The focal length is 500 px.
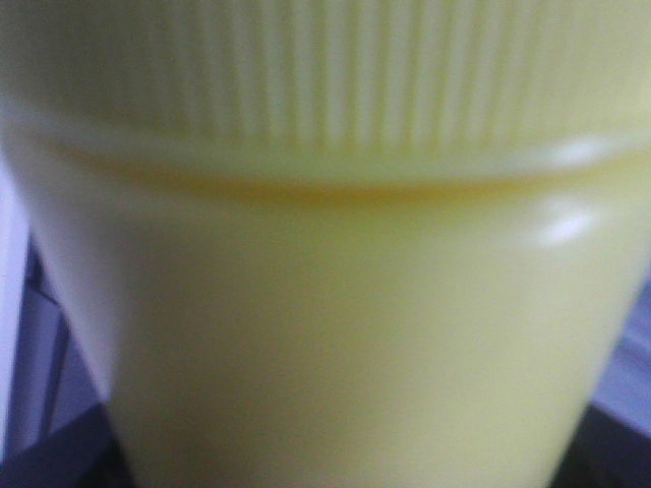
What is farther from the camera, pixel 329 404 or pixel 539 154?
pixel 539 154

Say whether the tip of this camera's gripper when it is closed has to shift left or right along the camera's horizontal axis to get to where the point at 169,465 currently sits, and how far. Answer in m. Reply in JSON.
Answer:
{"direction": "left", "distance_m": 0.022}

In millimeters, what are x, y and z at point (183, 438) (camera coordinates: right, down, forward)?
(-19, 29, 71)

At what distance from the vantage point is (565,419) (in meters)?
0.054

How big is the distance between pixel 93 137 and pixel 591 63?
0.208 feet

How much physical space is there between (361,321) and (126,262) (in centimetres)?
2.6

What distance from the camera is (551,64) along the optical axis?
0.062 m

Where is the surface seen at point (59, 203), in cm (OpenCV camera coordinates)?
(-3.2, -0.3, 6.2)

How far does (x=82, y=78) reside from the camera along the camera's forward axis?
2.33 inches

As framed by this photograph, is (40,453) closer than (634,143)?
Yes

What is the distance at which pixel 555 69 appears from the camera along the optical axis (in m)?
0.062

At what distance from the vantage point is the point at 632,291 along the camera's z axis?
9.7cm

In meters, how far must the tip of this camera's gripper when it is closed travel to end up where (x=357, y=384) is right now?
0.072

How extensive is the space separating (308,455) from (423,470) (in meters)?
0.026

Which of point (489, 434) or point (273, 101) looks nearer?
point (273, 101)

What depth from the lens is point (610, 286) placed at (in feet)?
0.256

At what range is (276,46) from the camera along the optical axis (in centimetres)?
5.2

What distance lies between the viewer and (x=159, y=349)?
0.050 meters

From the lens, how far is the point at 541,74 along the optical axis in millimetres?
62

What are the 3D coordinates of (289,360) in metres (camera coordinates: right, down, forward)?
(-0.003, 0.012, 0.047)

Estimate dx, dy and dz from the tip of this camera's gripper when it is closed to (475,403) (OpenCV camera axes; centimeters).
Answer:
(1.5, -1.2, -5.8)

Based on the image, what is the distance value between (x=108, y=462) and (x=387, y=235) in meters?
0.045
